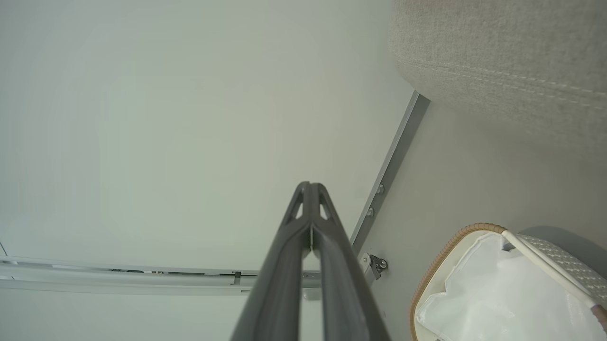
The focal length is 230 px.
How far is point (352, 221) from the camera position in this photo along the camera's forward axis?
0.892 meters

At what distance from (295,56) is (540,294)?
670 mm

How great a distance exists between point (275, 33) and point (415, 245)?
0.700 meters

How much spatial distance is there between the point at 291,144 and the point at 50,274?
0.916 meters

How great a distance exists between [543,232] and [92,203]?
1125mm

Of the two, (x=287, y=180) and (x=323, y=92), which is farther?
(x=287, y=180)

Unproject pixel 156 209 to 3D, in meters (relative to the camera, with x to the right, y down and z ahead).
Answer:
(-0.474, 0.071, 0.743)

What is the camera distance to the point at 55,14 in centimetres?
45.4

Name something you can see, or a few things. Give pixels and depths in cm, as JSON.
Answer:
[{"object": "basket", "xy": [455, 244], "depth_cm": 40.5}]

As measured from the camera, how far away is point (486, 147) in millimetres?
520

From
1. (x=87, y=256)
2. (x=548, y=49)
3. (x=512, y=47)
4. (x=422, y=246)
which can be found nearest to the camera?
(x=548, y=49)

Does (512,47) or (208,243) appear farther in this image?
(208,243)

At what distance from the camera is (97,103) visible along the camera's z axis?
0.557 meters

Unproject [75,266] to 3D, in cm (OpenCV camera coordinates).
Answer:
(-83.5, 28.9, 81.0)

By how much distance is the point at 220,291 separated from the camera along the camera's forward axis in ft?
2.666

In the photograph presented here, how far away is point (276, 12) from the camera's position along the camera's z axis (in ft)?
1.717

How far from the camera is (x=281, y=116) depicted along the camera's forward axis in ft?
2.132

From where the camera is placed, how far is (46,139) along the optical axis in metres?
0.576
